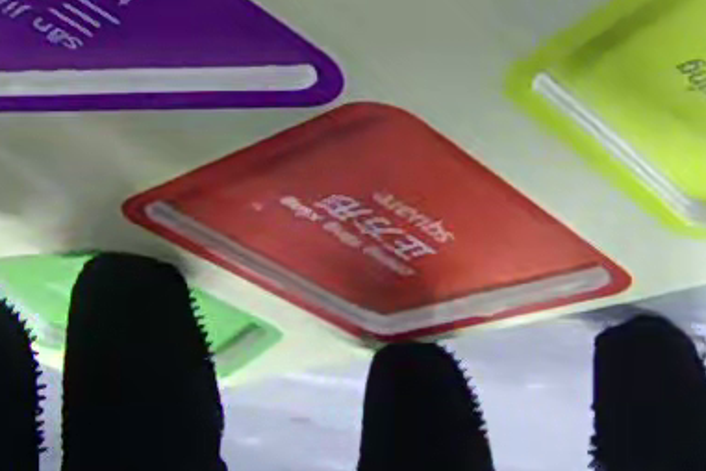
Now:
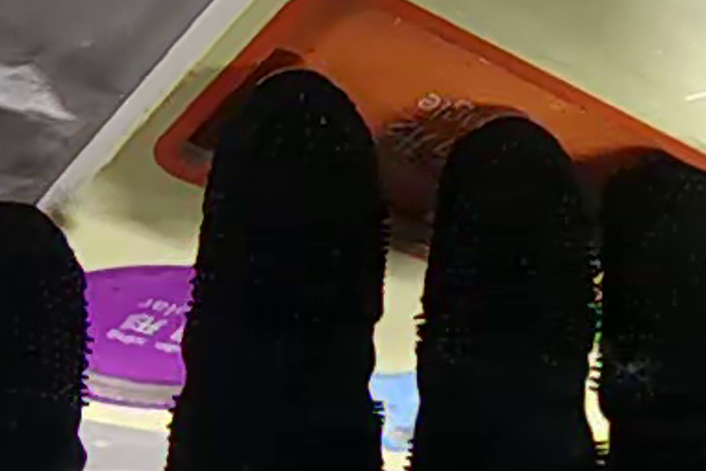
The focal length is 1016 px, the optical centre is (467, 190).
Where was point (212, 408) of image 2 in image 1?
on the gripper
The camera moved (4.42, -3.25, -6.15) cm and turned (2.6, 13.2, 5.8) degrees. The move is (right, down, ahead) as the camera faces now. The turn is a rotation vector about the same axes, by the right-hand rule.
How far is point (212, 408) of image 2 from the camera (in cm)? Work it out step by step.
In image 1: it moves with the camera, so can't triangulate
Depth by eye ~ 8.9 cm
